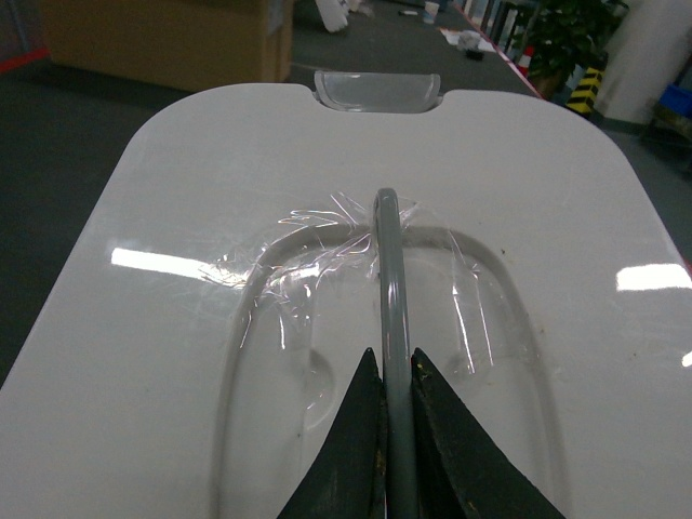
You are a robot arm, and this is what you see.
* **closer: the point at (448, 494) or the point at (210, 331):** point at (448, 494)
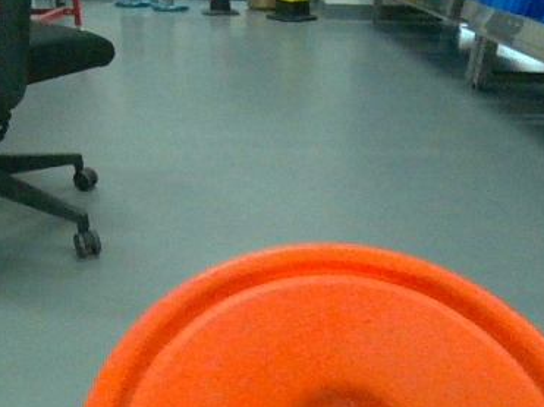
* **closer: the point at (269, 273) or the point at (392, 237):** point at (269, 273)
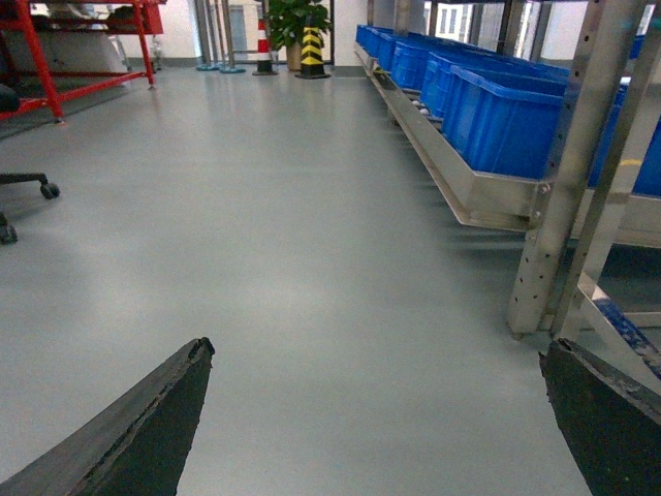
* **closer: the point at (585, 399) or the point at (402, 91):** point at (585, 399)
